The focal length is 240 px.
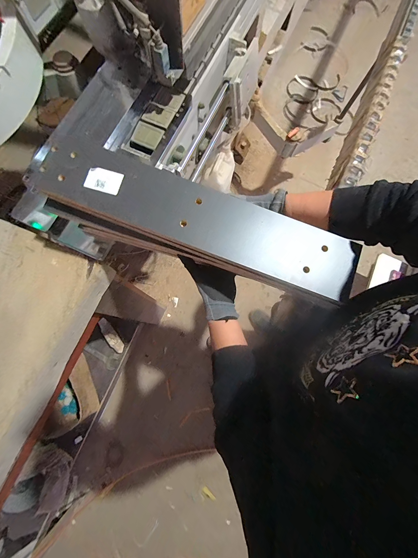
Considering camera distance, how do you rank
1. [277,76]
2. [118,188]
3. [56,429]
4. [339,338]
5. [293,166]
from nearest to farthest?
[339,338]
[118,188]
[56,429]
[293,166]
[277,76]

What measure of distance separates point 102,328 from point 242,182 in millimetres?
1316

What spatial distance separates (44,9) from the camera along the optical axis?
1654 mm

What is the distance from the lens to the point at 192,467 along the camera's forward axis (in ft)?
4.246

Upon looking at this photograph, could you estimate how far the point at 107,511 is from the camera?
1218mm

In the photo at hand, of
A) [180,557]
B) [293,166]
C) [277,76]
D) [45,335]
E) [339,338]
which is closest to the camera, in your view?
[339,338]

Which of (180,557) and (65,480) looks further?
(180,557)

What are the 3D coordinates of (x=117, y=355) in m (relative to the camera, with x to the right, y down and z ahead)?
(-0.410, 0.343, 1.089)

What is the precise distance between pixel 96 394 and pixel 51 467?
0.292 m

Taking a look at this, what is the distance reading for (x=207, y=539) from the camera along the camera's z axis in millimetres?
1147

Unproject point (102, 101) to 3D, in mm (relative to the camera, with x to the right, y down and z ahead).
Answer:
(-280, -463, 635)

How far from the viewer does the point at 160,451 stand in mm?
1313

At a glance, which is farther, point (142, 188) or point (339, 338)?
point (142, 188)

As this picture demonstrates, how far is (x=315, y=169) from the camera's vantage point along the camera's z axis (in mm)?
1752

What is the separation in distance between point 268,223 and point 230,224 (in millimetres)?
67

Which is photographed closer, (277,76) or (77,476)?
(77,476)

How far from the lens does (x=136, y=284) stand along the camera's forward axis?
4.903ft

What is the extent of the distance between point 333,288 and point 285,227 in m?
0.131

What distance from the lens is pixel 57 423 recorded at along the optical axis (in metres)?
0.881

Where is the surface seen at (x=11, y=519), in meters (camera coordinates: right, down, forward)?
(-0.732, 0.894, 0.903)

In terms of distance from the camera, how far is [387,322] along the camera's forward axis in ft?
0.870

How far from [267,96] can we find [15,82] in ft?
6.357

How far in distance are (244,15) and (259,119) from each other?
397mm
